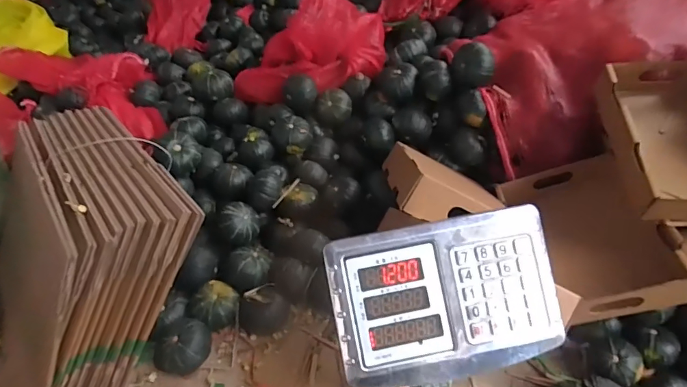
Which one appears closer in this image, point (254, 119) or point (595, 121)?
point (595, 121)

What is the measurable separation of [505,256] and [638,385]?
0.420 metres

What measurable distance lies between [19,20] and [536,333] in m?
1.827

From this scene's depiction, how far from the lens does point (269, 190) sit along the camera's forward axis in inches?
37.14

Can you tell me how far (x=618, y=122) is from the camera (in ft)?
2.494

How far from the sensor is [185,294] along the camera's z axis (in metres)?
0.889

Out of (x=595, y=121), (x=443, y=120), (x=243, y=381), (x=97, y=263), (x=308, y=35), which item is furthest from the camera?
(x=308, y=35)

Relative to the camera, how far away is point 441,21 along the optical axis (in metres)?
1.280

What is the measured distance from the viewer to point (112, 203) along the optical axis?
0.716m

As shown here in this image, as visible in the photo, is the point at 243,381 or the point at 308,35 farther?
the point at 308,35

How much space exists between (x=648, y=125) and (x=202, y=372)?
0.931 meters

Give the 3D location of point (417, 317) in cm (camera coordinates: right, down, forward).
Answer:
(7.9, 13.3, 46.5)

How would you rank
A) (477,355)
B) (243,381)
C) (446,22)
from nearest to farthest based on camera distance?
1. (477,355)
2. (243,381)
3. (446,22)

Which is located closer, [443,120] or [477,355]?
[477,355]

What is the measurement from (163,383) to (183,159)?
18.53 inches

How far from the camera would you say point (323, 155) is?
1081mm

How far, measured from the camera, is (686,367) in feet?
2.265

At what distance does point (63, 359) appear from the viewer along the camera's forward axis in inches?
26.72

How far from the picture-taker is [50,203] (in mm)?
656

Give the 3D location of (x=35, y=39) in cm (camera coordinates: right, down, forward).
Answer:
(-103.1, -51.4, 146.9)

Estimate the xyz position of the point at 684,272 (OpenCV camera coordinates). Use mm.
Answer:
(501, 116, 646)

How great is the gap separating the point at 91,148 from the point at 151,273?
312mm

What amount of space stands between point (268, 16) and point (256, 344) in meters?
1.240
